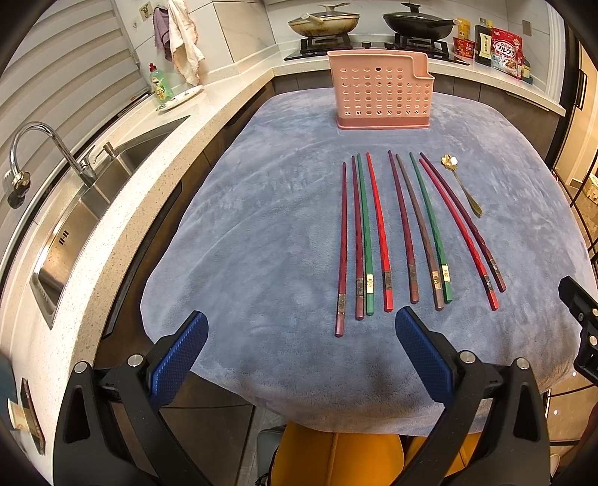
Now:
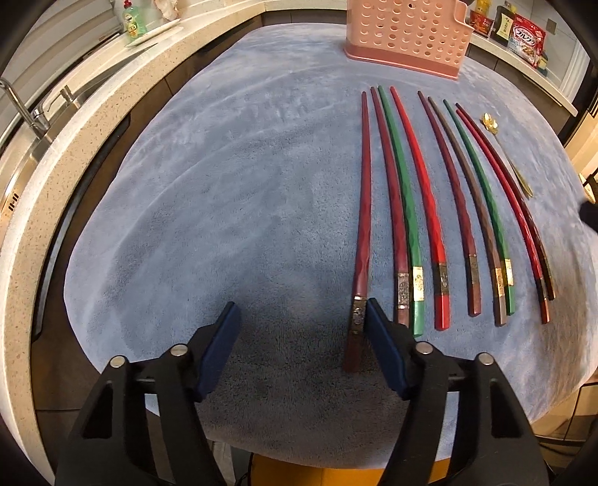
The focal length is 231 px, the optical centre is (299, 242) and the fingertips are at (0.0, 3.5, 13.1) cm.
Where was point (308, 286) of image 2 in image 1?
[306, 287]
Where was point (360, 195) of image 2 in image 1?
[337, 237]
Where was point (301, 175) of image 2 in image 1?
[303, 228]
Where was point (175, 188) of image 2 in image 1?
[228, 238]
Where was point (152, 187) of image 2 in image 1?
[210, 237]
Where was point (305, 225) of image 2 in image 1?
[305, 256]
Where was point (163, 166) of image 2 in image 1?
[216, 223]
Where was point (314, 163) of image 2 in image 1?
[310, 220]
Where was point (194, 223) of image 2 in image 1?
[241, 258]
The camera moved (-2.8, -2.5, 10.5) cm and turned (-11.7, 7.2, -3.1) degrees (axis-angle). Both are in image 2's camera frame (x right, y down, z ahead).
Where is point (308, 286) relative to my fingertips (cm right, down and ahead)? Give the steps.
In image 1: (306, 287)
Lens distortion: small
Corrected for the turn = (306, 287) rotated by (11.7, -7.2, 3.1) degrees = (276, 239)
Shift in y = 239 − 286 = -47 px
Pixels from centre = 239 − 242 = -3 px
Depth = (focal length × move down − pixels from centre × move ahead) / shift = (231 × (-2.5) − (-3) × 10.5) / (-47) = (-577.5 − (-31.5)) / (-47) = -546 / (-47) = 11.6 cm
Right of the camera = (x − centre x) × depth / focal length = (308 − 299) × 11.6 / 231 = 0.5 cm
Down from the camera = (y − centre y) × depth / focal length = (286 − 242) × 11.6 / 231 = 2.2 cm
From the fingertips = (right, down, depth) − fingertips = (0.5, 2.2, 11.6) − (0.0, 3.5, 13.1) = (0.5, -1.3, -1.5) cm
Would closing now pinch that exact spot? maybe
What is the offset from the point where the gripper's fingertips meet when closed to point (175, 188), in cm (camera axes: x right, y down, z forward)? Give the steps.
In image 1: (228, 238)
Lens distortion: too large to triangulate
Depth by eye ≈ 15.2 cm
Right of the camera ≈ -9.4 cm
Down from the camera ≈ -4.0 cm
From the fingertips = (right, down, depth) − fingertips = (-9.4, -4.0, 15.2) − (0.0, 3.5, 13.1) = (-9.4, -7.5, 2.1) cm
Would closing now pinch that exact spot? no
